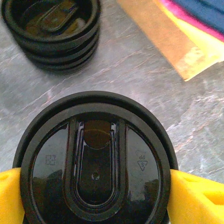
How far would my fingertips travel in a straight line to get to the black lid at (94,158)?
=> 0.013 meters
